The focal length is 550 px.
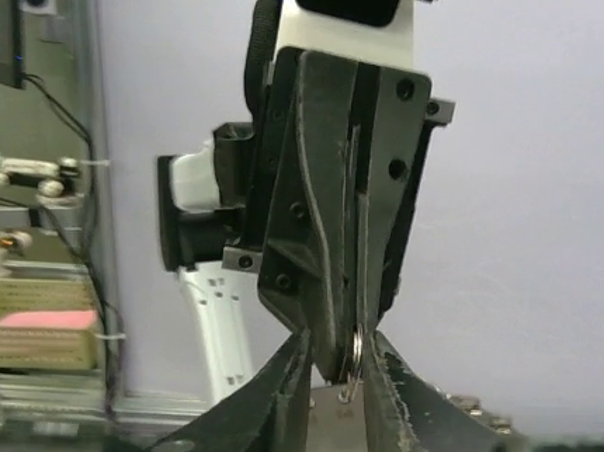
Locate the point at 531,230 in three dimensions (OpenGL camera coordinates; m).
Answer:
(0.330, -0.007, -0.772)

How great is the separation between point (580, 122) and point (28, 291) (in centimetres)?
105.9

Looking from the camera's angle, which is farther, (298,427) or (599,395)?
(599,395)

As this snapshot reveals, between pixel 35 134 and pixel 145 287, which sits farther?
pixel 35 134

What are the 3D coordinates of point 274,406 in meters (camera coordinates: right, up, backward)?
(-0.005, -0.030, -0.090)

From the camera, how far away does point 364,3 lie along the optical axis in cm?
22.3

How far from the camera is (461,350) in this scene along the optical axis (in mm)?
824

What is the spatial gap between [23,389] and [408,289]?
632mm

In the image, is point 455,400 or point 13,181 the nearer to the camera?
point 455,400

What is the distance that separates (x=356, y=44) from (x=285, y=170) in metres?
0.06

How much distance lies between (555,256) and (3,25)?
744 mm

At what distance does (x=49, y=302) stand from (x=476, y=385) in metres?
0.85

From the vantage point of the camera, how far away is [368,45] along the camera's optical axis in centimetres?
22.9

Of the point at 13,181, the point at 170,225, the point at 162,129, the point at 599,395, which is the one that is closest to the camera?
the point at 170,225

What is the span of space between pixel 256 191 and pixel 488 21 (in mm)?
590

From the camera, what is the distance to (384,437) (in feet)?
0.31

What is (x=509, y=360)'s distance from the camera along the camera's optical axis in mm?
823

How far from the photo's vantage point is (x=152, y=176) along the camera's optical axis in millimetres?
789

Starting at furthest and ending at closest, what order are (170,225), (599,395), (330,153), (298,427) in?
(599,395) > (170,225) > (330,153) > (298,427)

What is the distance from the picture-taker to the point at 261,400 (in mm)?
94

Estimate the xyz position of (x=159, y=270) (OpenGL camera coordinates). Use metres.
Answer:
(-0.209, -0.066, -0.823)

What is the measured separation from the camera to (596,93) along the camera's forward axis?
0.72 m

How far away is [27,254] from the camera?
134.5 centimetres
